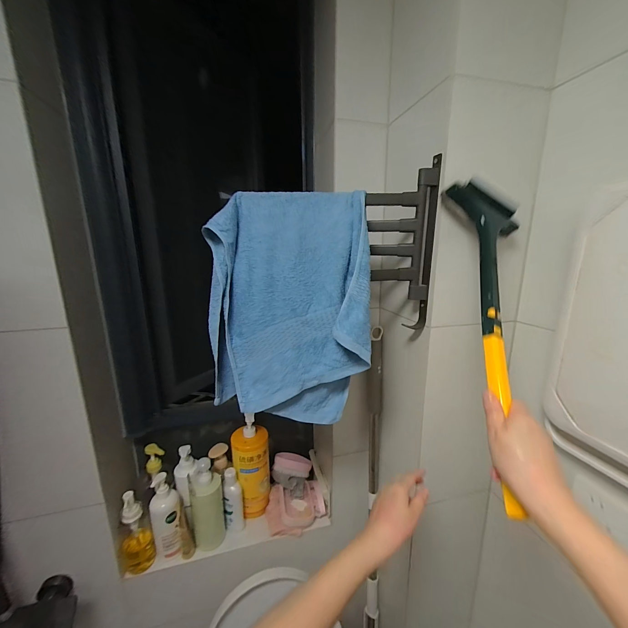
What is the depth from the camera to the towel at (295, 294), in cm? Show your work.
Edges: (288, 193), (288, 419)
Real size across the view ≈ 37.0 cm
Apparent size = 419 − 193 = 226 px
Focal length ≈ 290 px
Distance from the camera = focal length × real size / apparent size = 290 × 37.0 / 226 = 47.5 cm
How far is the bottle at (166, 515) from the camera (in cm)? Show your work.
Edges: (163, 472), (164, 558)
Real size across the view ≈ 21.7 cm
Apparent size = √((164 − 163)² + (558 − 472)²) = 86 px
Distance from the camera = focal length × real size / apparent size = 290 × 21.7 / 86 = 73.2 cm
